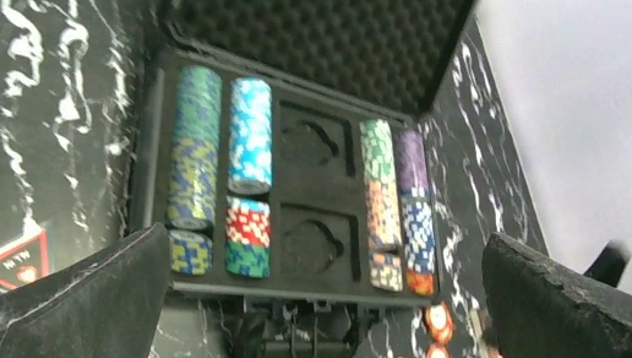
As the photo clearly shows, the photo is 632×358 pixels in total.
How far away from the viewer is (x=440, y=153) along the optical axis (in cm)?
73.3

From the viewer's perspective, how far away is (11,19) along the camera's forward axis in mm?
440

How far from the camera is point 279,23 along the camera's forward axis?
52.7cm

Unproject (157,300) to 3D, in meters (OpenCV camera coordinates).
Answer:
(-0.042, 0.032, 0.142)

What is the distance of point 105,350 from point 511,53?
3.065ft

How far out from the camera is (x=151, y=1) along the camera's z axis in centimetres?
52.6

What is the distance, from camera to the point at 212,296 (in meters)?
0.439

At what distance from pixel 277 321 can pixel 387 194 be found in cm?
17.0

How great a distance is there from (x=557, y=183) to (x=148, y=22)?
2.226 feet

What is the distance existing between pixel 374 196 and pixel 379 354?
0.558ft

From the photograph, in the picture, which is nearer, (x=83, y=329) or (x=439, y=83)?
(x=83, y=329)

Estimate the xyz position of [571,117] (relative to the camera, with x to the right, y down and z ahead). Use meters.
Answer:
(0.414, -0.100, 0.841)

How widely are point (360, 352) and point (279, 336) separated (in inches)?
4.53

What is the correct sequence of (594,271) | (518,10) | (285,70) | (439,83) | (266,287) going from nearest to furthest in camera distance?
(594,271) → (266,287) → (285,70) → (439,83) → (518,10)

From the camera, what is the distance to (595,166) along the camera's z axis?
0.811m

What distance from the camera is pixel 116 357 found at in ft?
0.376

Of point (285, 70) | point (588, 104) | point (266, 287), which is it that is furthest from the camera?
point (588, 104)

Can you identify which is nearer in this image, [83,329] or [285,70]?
[83,329]

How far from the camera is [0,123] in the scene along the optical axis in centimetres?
41.2

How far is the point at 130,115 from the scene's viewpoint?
1.565 feet

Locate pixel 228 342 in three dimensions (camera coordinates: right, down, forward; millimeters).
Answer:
(-76, 143, 468)

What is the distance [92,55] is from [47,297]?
0.429 m

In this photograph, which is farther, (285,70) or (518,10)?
(518,10)
